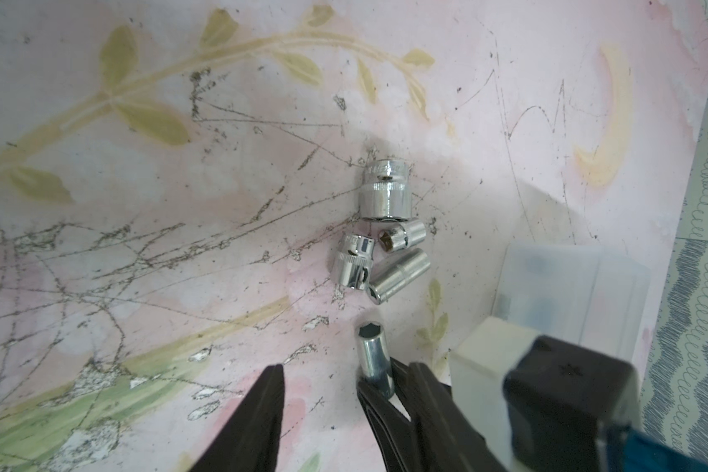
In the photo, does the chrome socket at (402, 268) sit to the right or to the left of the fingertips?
right

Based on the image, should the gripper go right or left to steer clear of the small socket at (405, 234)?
left

